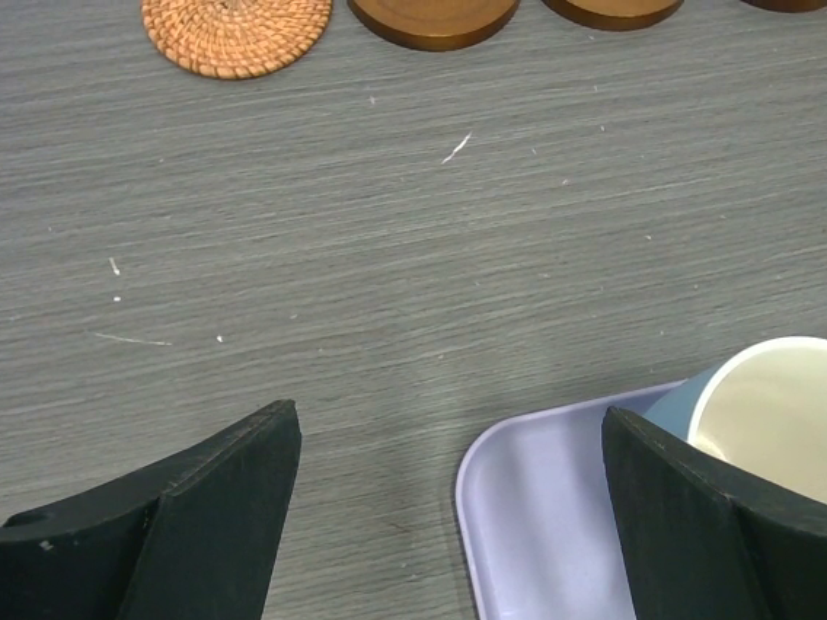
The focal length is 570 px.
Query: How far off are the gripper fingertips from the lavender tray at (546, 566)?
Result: 5.3 in
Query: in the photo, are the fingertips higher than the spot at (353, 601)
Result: yes
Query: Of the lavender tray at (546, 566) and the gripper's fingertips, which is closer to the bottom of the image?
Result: the lavender tray at (546, 566)
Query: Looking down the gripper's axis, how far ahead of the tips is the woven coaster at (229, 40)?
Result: 10.0 in
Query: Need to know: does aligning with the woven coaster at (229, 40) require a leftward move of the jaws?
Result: yes
